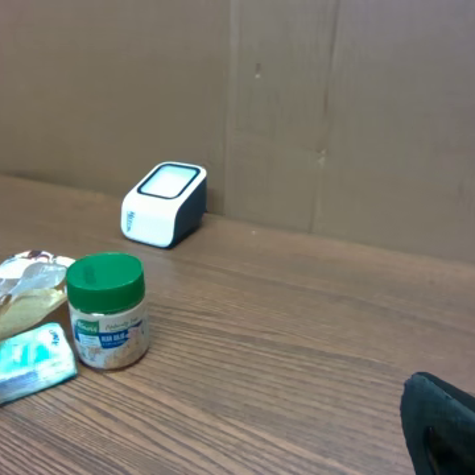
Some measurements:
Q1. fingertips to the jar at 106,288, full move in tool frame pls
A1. Left by 2.9 inches / down by 4.3 inches / forward by 8.7 inches.

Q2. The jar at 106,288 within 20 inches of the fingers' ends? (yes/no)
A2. Yes.

